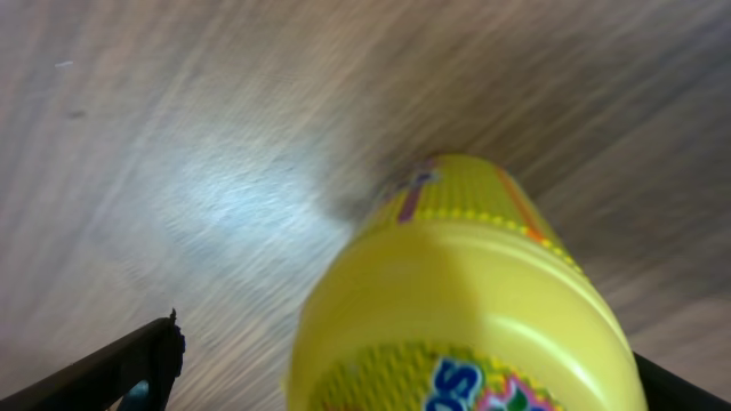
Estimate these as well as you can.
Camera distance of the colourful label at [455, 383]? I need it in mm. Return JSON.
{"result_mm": 49}
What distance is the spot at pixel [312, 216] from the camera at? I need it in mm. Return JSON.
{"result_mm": 152}
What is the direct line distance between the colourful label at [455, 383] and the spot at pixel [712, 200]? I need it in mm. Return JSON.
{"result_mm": 124}
